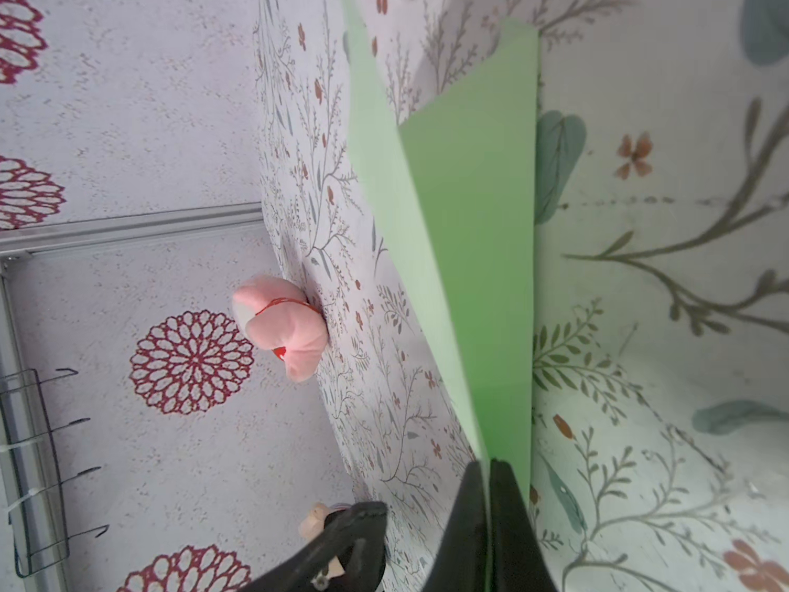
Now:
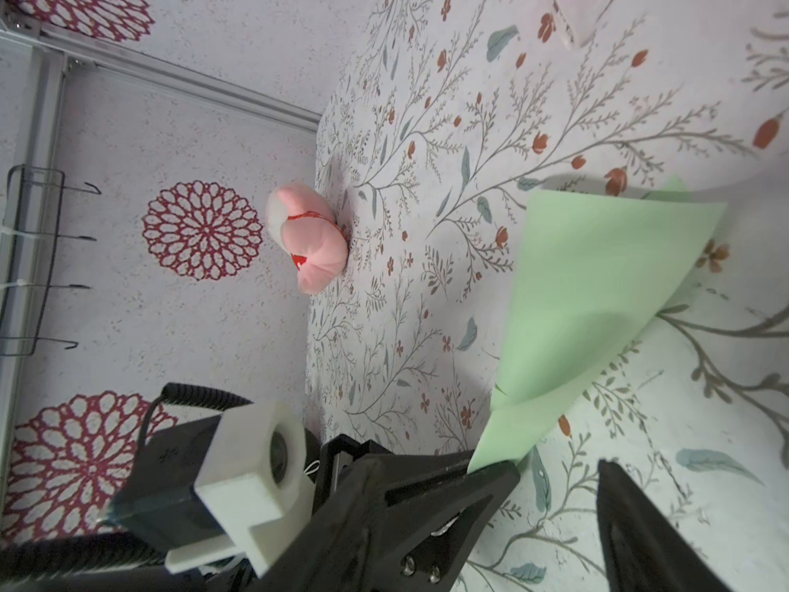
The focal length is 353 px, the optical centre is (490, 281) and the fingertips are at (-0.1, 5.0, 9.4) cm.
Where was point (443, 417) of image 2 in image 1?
[456, 458]
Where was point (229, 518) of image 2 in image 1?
out of view
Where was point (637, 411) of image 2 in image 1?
[628, 383]
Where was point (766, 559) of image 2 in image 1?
out of view
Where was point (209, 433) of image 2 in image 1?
out of view
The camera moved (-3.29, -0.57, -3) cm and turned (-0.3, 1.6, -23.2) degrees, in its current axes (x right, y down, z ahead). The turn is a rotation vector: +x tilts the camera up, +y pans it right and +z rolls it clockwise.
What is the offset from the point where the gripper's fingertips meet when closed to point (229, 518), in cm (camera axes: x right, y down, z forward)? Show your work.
Match in image 1: out of view, so can't triangulate
Depth by eye ≈ 11.5 cm
Right of the camera ≈ -8.5 cm
Down from the camera ≈ 7.3 cm
From the fingertips = (right, down, depth) - fingertips = (-8.5, 7.3, 11.5) - (-0.1, 5.0, 9.4) = (-8.4, 2.3, 2.1) cm
Between the fingers? no
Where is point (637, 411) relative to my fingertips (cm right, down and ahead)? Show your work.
Match in image 1: (628, 383)
Lens distortion: small
Corrected for the turn = (628, 383) rotated by (0.3, -1.6, 23.2) degrees = (567, 424)
Parallax in x = 567 - 637 = -70 px
Pixels from centre = 567 - 490 = 77 px
Depth = (focal length * move right - pixels from centre * move ahead) / parallax = (353 * (-3.29) - 77 * (-3)) / (-70) = (-1161.37 - (-231)) / (-70) = -930.37 / (-70) = 13.3 cm
Right of the camera ≈ 5.6 cm
Down from the camera ≈ 4.6 cm
From the fingertips = (right, down, depth) - fingertips = (5.6, 4.6, 13.3) - (-0.1, 5.0, 9.4) = (5.7, -0.4, 3.9) cm
Between the fingers? no
